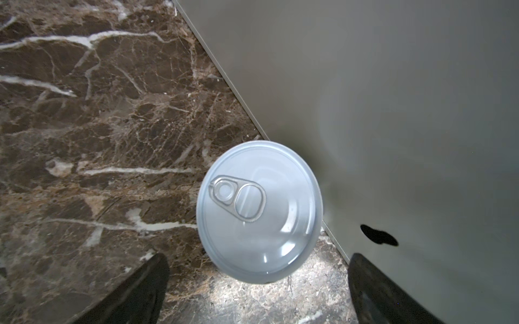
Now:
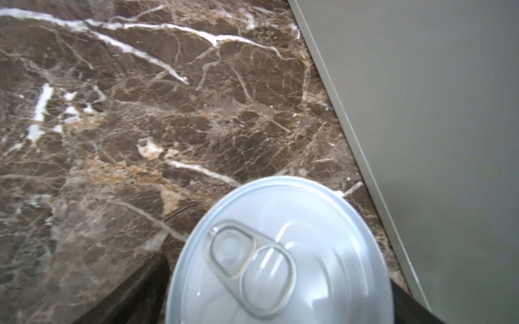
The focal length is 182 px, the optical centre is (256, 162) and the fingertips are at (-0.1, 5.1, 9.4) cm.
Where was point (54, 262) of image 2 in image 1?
[10, 282]
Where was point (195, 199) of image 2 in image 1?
[117, 194]
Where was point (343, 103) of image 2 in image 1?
[226, 72]
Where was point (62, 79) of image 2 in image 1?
out of view
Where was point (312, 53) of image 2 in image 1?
[191, 28]
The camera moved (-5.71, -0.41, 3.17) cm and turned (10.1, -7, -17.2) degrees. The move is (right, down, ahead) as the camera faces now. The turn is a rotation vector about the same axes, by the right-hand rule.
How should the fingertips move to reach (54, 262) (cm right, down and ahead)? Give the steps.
Same point in image 1: (10, 282)
Lens distortion: small, but non-square pixels can throw off triangulation
Depth ≈ 9.9 cm
Right of the camera ≈ -11.1 cm
Down from the camera ≈ 5.1 cm
Offset = (right, down, depth) - fingertips = (-11.1, 5.1, 9.9) - (-0.1, 5.1, 9.4) = (-11.0, 0.0, 0.5) cm
Between the fingers? no
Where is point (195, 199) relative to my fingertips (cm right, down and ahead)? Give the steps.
Same point in image 1: (117, 194)
Lens distortion: small
Without the rotation = (117, 194) rotated by (-10.1, 7, 17.2) degrees = (139, 186)
Shift in x = 139 - 195 = -56 px
Pixels from centre = 139 - 256 = -117 px
Depth = (focal length · move right - pixels from centre · move ahead) / shift = (182 · (-5.71) - (-117) · 3.17) / (-56) = (-1039.22 - (-370.89)) / (-56) = -668.33 / (-56) = 11.9 cm
Right of the camera ≈ -4.0 cm
Down from the camera ≈ 2.2 cm
Offset = (right, down, depth) - fingertips = (-4.0, 2.2, 11.9) - (-0.1, 5.1, 9.4) = (-3.9, -2.9, 2.5) cm
Between the fingers? no
